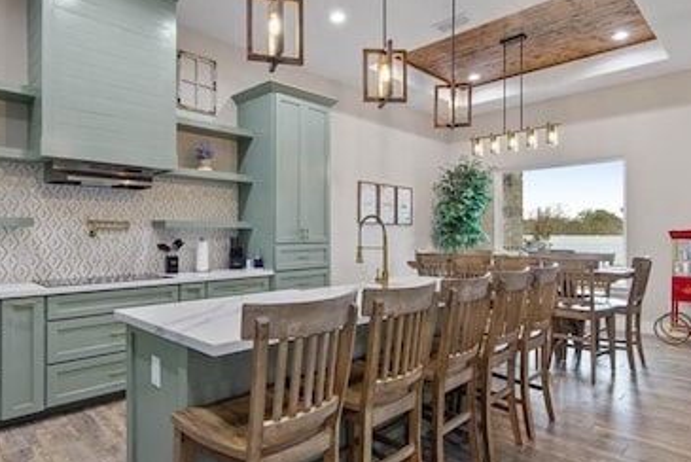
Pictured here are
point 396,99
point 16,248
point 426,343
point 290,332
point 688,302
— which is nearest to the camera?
point 290,332

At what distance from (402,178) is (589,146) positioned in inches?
97.1

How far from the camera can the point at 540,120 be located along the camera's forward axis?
6.89 metres

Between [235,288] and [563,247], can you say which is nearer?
[235,288]

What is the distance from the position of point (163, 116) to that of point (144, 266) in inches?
52.7

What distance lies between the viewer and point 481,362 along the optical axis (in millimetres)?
2572

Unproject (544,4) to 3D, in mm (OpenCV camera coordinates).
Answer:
(1788, -2049, 4470)

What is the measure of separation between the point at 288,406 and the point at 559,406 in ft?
8.89

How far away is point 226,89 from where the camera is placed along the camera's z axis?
486 cm

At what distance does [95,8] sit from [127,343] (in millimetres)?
2645

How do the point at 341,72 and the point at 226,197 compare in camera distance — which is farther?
the point at 341,72

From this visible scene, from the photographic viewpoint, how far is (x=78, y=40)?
11.0 feet

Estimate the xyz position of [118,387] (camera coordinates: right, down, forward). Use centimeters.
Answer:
(-167, 114, 339)

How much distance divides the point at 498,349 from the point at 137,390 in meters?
1.88

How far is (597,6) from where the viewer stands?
4.61 meters

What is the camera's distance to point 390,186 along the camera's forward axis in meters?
6.84

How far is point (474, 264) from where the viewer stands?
516 centimetres

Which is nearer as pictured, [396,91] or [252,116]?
[396,91]

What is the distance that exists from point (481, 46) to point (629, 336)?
336cm

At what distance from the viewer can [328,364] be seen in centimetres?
160

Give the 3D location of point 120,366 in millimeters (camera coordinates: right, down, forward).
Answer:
(-1662, 995, 3410)

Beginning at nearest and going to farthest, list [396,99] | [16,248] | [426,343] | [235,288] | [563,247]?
[426,343] < [396,99] < [16,248] < [235,288] < [563,247]

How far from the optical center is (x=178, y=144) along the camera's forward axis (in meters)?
4.44
